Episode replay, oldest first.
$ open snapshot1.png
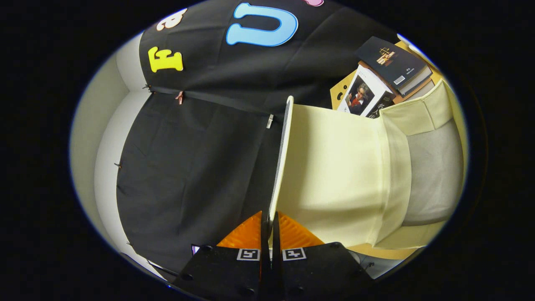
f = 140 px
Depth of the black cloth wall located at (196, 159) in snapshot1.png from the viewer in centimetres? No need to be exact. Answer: 74 centimeters
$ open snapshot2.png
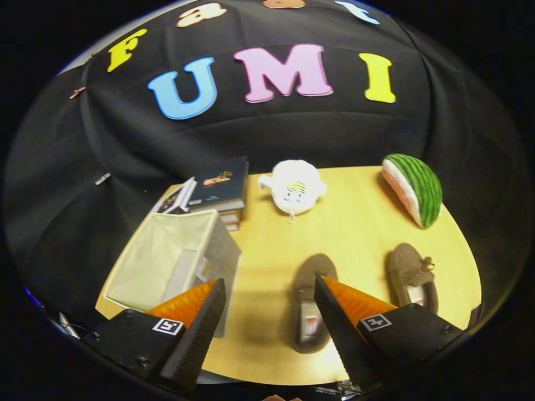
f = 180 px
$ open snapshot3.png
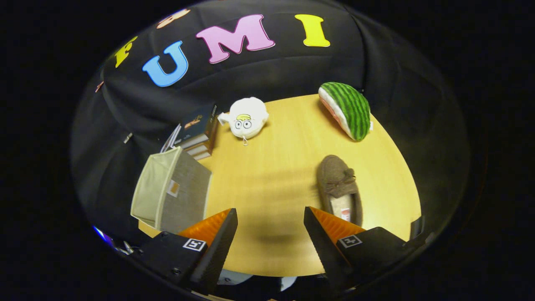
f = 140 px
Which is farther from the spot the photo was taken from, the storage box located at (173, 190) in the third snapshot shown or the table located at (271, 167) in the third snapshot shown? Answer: the table
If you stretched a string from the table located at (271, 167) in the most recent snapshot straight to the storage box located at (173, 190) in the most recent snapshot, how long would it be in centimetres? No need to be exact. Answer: 29 centimeters
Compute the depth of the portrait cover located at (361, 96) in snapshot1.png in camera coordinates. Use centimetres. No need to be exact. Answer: 32 centimeters
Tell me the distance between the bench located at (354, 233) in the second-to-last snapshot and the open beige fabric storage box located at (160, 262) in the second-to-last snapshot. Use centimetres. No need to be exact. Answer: 51 centimeters
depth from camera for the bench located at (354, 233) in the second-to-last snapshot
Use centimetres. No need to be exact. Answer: 43 centimeters
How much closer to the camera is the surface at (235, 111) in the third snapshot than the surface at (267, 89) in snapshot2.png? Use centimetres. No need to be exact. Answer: 13 centimeters
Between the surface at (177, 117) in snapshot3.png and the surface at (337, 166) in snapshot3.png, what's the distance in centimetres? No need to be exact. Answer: 101 centimeters
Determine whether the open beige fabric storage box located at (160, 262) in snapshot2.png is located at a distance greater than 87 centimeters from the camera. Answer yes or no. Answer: no
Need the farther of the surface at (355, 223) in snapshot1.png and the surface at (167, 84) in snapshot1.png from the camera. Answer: the surface at (167, 84) in snapshot1.png
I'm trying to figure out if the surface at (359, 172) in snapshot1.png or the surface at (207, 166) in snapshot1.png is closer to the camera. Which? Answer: the surface at (359, 172) in snapshot1.png
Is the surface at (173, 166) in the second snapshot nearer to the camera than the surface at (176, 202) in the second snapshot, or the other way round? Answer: the surface at (176, 202) in the second snapshot
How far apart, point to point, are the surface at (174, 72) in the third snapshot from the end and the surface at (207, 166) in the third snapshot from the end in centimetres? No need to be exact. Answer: 80 centimeters
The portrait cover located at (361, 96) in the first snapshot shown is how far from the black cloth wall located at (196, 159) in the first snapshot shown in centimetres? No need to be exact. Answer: 88 centimeters
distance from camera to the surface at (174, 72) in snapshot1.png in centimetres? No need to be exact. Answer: 59 centimeters
